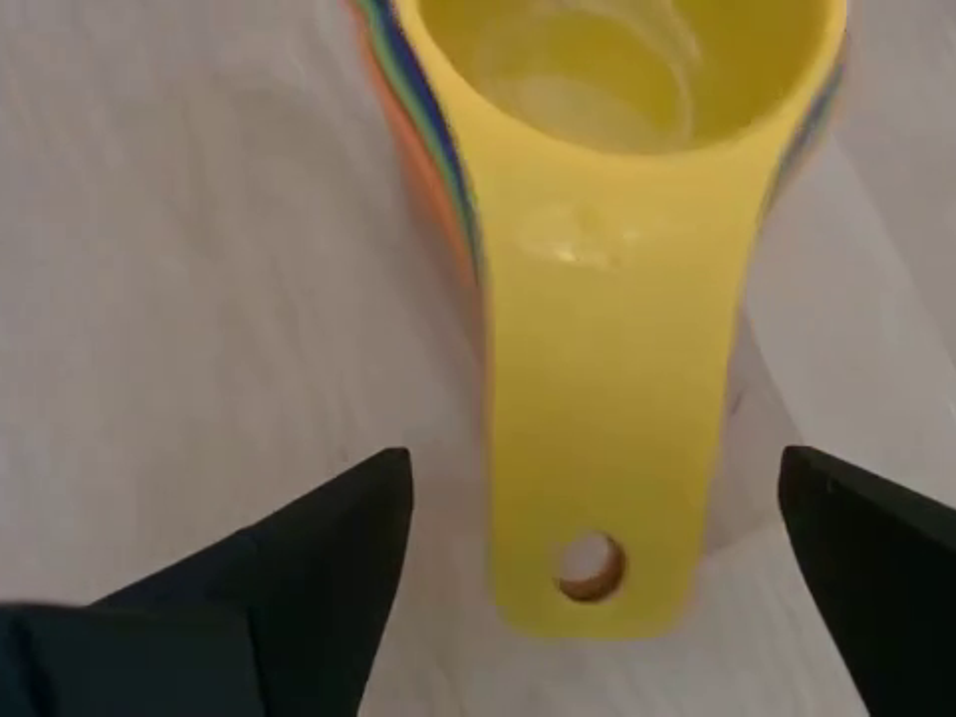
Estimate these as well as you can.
**Question:** Distance between end-effector fingertips and the yellow cup? Report lengths in millimeters.
**Answer:** 27

